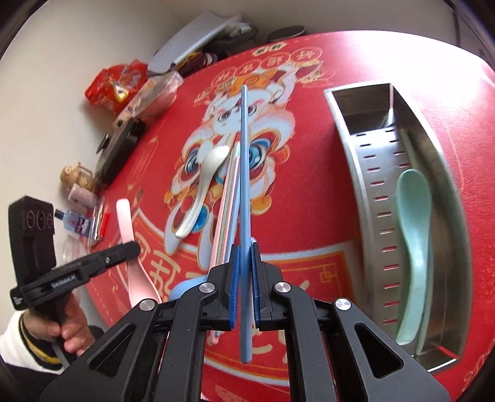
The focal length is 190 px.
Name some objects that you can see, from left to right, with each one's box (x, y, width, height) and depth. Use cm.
red plastic bag: [85, 59, 63, 55]; 51.3 cm
pink spoon: [116, 199, 45, 108]; 17.6 cm
blue spoon: [169, 275, 38, 26]; 18.4 cm
white spoon: [175, 146, 55, 93]; 26.0 cm
pink chopstick: [210, 151, 24, 117]; 20.3 cm
pink chopstick: [219, 155, 21, 108]; 19.8 cm

